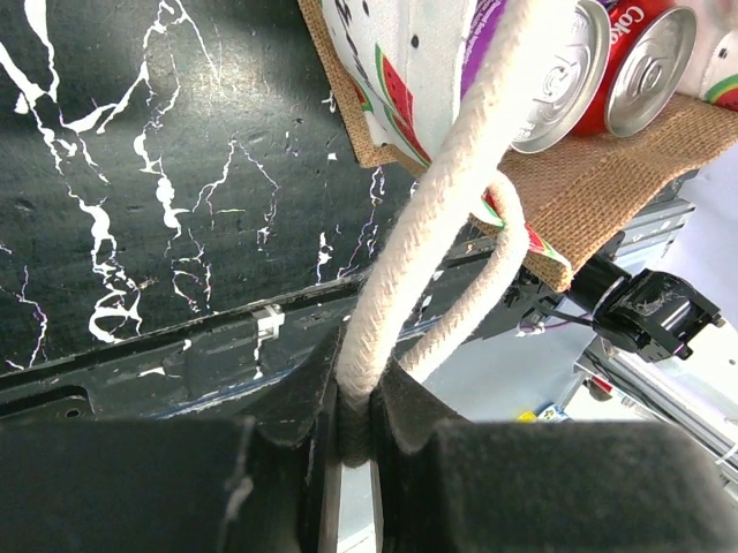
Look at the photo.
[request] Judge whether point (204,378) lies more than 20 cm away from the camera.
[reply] yes
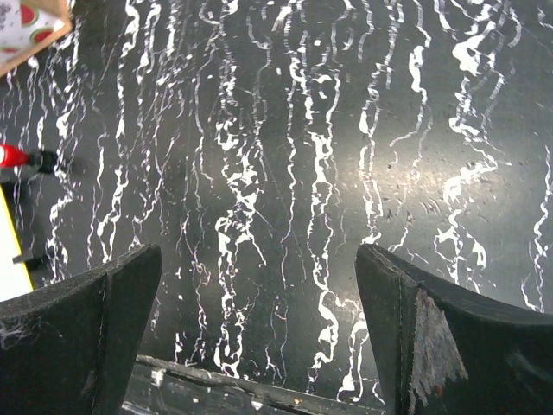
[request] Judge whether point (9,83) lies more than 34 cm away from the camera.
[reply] yes
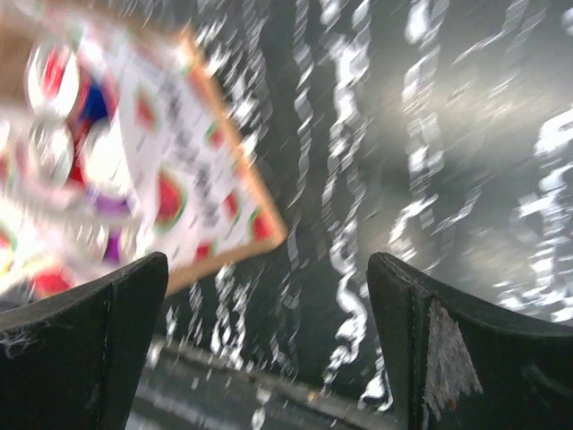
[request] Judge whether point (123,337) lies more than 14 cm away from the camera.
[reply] no
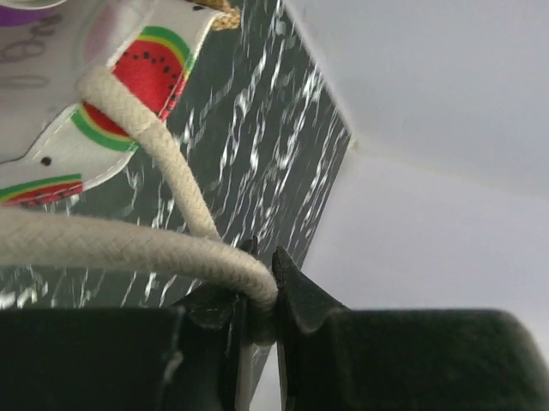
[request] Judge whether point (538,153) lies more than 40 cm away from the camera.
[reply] yes
